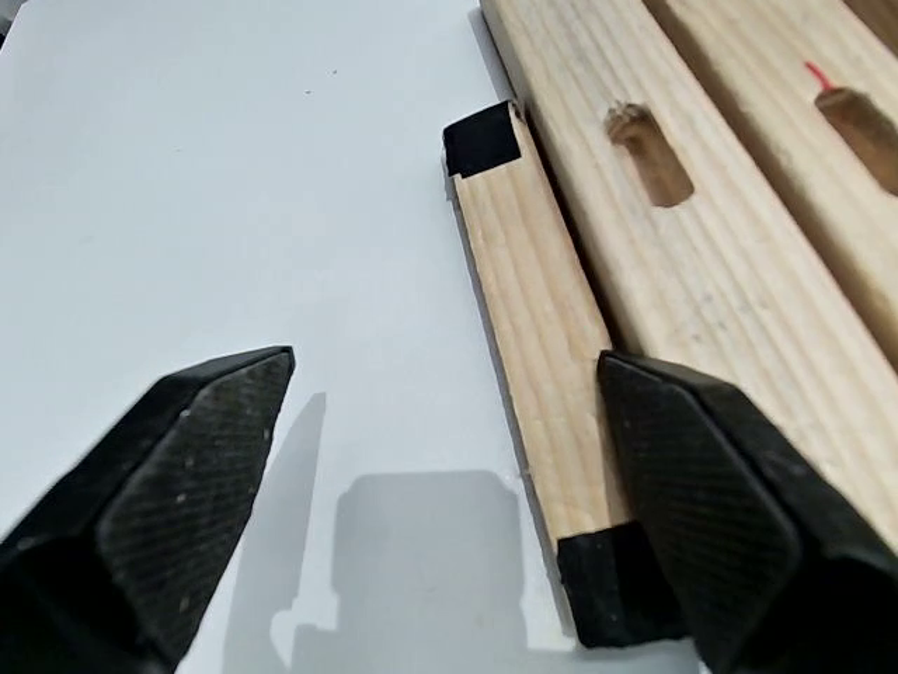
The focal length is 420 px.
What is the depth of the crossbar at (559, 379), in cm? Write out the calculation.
Actual size ≈ 13.9 cm
Edge pixels: (489, 107), (629, 645)
Size in pixels = √((629 − 489)² + (645 − 107)²) = 556 px
Depth = focal length × actual size ÷ size in pixels = 420 × 13.9 ÷ 556 = 10.5 cm
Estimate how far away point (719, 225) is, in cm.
9.6
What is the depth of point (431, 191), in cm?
13.9
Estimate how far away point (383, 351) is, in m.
0.12
